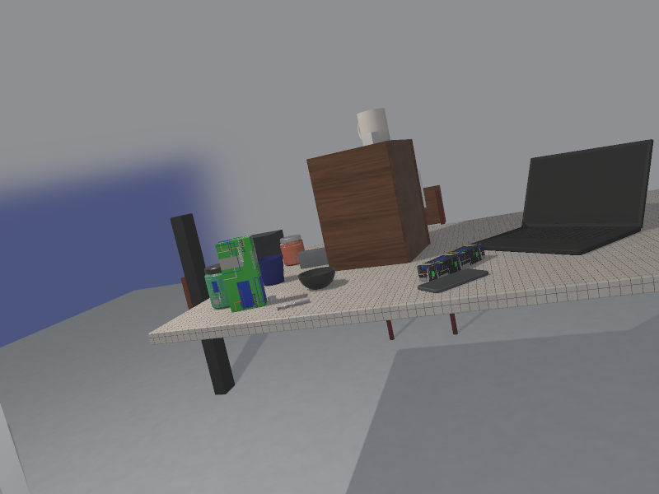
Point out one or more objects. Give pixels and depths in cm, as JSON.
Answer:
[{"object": "jar", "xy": [292, 249], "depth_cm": 162.8}, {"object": "box", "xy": [312, 258], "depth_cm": 153.3}, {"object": "mug", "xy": [373, 123], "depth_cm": 135.7}, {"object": "laptop", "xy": [581, 201], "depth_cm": 125.9}]

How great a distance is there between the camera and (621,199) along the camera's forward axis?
116.4 cm

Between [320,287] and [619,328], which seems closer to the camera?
[320,287]

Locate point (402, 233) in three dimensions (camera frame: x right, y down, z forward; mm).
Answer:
(198, -37, 1288)

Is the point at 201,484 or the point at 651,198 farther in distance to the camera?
the point at 201,484

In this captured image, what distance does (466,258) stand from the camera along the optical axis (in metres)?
1.121

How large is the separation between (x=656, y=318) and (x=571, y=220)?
1603mm

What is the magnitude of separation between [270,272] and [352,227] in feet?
0.878

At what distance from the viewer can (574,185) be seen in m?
1.283

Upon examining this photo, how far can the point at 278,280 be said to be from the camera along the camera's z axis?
1.381 m

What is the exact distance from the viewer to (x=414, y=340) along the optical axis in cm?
280.7

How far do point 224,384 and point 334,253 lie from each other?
153.1 cm

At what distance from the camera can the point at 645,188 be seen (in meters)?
1.118

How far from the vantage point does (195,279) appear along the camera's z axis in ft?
8.211

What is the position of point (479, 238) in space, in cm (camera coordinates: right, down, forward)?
(45.6, -2.6, 143.8)

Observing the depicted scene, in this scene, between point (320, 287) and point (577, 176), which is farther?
point (577, 176)

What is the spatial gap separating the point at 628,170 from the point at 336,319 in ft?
2.666

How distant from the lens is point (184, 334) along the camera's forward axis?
109.6cm
